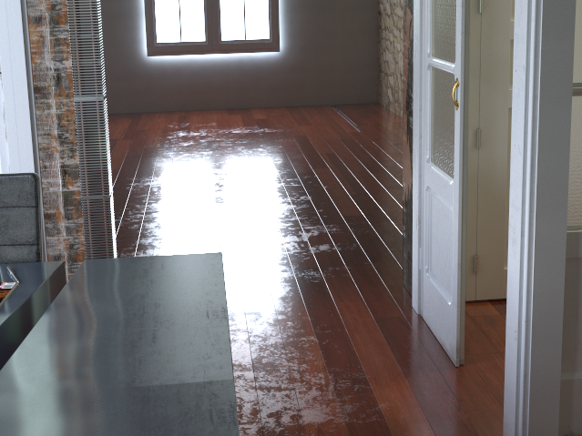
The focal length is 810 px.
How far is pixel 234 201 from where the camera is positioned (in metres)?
5.68

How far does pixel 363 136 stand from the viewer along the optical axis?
7.88m

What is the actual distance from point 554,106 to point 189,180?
13.9ft

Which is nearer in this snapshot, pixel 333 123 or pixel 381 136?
pixel 381 136

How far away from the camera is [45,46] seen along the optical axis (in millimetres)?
3024

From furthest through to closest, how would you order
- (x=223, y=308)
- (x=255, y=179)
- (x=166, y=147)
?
(x=166, y=147)
(x=255, y=179)
(x=223, y=308)

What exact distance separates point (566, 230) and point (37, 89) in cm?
198

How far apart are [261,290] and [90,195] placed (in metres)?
1.19

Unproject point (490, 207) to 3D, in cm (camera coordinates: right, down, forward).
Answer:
(92, -5, 375)

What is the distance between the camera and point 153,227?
514 centimetres

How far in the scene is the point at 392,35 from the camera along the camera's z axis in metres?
8.98

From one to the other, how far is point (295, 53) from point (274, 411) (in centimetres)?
720

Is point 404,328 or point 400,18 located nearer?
point 404,328

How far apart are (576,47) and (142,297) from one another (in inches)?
57.9

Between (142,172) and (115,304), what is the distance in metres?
4.48

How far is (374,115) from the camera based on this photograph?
9.05m

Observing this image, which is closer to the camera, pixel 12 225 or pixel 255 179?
pixel 12 225

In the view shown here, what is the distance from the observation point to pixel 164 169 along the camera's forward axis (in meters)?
6.67

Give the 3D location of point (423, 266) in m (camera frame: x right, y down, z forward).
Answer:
(0.59, 0.21, 3.65)

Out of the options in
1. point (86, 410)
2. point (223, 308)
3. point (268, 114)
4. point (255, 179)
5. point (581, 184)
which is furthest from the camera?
point (268, 114)

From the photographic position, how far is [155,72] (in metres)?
9.52

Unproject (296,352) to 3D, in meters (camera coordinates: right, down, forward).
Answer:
(0.02, 0.55, 3.42)

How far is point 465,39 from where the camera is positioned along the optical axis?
2.92m
